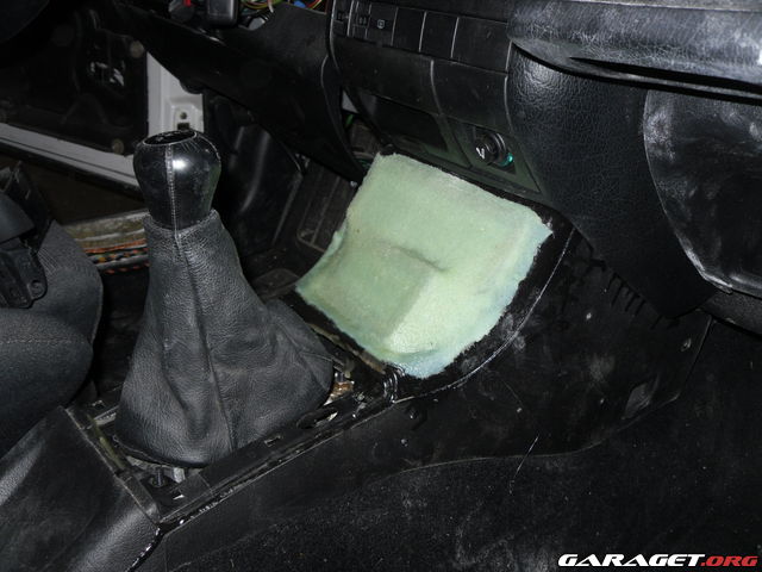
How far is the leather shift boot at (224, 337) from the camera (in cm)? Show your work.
Edge pixels: (213, 211), (213, 461)
Physical size ≈ 16.9 cm
Apparent size = 461 - 211 = 250 px
Focal length ≈ 770 px
Distance from the camera = focal length * physical size / apparent size = 770 * 16.9 / 250 = 52.1 cm
